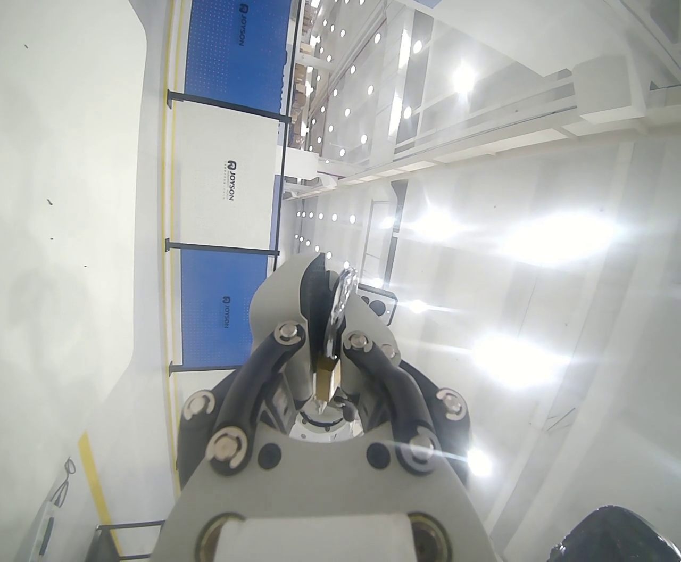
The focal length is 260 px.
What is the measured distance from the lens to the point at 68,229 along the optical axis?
0.894 feet

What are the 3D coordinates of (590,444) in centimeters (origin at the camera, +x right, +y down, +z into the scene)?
(319.8, 202.0, 281.8)

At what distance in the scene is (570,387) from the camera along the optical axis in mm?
3085

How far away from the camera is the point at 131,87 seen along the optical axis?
0.368 meters

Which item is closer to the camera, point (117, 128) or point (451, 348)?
point (117, 128)

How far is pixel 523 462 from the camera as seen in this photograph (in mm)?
3369

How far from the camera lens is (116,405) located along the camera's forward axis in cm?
179.3

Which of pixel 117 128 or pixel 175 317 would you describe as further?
pixel 175 317

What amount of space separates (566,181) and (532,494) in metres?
4.280

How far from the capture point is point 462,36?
3.899 meters

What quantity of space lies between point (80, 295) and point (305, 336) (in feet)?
1.242

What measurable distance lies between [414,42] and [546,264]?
458.8 centimetres

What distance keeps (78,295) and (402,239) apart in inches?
207.98

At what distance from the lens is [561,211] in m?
3.230

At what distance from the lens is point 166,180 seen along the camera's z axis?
2472 millimetres

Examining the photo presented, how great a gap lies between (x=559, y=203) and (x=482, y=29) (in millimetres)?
2352

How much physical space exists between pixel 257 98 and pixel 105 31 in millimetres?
2752

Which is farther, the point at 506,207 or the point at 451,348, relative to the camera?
the point at 451,348

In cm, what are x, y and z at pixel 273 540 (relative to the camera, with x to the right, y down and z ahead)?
(-1.1, 5.1, 4.7)

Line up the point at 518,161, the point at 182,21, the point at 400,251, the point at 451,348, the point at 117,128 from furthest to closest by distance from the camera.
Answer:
1. the point at 400,251
2. the point at 451,348
3. the point at 518,161
4. the point at 182,21
5. the point at 117,128

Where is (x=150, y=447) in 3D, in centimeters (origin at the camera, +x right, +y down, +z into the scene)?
(-182.8, 168.9, 245.2)

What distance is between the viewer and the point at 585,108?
9.091 ft

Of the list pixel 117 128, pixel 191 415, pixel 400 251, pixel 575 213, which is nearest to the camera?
pixel 191 415
